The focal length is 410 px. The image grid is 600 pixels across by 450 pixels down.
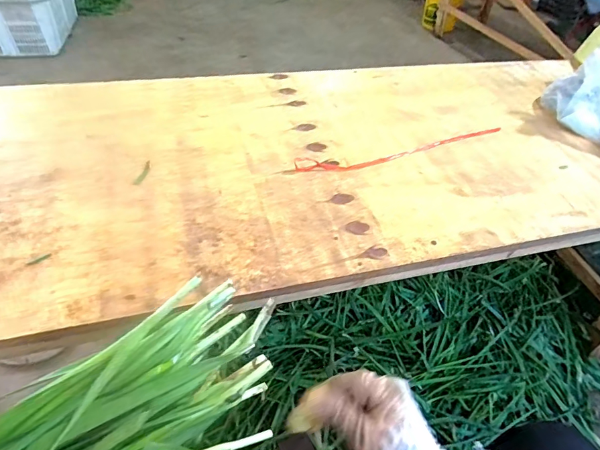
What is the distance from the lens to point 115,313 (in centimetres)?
37.3

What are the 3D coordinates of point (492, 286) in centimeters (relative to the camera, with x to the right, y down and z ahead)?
(47.1, 14.9, 96.5)

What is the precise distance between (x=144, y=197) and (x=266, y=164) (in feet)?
0.49

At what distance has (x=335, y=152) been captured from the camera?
1.814 ft

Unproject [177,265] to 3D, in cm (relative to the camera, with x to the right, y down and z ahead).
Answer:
(-11.7, 3.9, 40.9)

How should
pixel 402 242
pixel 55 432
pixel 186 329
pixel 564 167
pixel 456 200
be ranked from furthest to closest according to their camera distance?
pixel 564 167 > pixel 456 200 > pixel 402 242 > pixel 186 329 > pixel 55 432

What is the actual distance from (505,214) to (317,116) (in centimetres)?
30.5

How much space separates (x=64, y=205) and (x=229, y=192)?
176mm

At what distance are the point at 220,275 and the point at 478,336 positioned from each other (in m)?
0.74

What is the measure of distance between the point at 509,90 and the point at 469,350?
562 mm

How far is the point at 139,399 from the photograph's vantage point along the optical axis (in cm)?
26.8

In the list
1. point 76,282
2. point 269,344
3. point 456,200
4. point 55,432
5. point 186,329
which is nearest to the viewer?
point 55,432

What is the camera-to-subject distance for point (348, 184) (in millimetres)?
506

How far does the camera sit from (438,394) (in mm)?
868

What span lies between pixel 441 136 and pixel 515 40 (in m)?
2.11

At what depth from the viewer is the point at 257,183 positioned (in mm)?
505

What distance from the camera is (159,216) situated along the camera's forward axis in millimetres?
457

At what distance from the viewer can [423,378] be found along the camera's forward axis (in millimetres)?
880

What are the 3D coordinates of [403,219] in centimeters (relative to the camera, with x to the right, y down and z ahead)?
(12.0, -0.6, 46.3)

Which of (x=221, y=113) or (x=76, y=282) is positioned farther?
(x=221, y=113)

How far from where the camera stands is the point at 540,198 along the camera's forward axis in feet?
1.66

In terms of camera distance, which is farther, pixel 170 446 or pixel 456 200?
pixel 456 200

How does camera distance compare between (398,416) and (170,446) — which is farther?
(398,416)
